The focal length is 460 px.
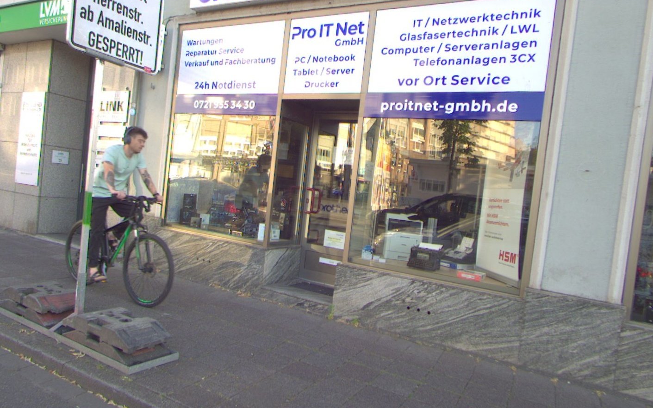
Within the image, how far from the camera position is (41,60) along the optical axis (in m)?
7.63

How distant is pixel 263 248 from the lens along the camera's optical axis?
18.0ft

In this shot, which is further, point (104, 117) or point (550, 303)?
point (104, 117)

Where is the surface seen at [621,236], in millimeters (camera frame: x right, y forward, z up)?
(2408, 3892, -256)

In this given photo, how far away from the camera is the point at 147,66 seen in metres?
3.86

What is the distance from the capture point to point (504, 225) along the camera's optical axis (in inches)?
185

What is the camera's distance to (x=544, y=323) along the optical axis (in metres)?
4.05

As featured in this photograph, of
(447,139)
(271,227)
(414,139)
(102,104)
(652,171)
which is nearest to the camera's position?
(652,171)

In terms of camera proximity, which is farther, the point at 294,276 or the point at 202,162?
the point at 202,162

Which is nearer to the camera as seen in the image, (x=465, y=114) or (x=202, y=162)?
(x=465, y=114)

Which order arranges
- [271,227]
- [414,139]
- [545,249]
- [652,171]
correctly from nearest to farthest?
1. [652,171]
2. [545,249]
3. [271,227]
4. [414,139]

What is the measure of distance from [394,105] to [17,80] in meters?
7.11

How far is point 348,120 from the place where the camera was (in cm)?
588

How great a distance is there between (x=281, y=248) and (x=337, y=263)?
769 millimetres

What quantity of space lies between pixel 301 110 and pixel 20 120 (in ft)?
18.2

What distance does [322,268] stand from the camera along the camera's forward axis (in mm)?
5982

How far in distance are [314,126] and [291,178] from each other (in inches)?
116

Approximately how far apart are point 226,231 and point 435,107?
3.16 meters

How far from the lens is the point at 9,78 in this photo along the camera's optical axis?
803 cm

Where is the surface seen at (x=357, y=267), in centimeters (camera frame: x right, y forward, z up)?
(33, 491, -65)

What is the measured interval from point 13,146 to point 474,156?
13.3m

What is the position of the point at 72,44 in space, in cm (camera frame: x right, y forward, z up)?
(-183, 319, 110)

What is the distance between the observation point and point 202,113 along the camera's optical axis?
595 centimetres
